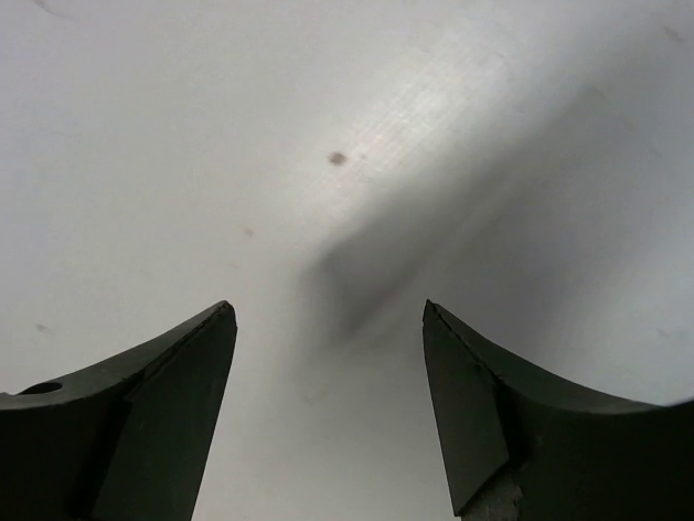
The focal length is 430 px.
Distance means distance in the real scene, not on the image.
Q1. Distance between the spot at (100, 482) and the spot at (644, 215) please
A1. Just about 0.189 m.

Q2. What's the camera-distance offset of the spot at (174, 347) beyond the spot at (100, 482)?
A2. That's about 0.032 m.

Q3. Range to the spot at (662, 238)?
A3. 0.164 m or so.

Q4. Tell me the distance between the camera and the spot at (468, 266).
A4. Approximately 0.186 m.

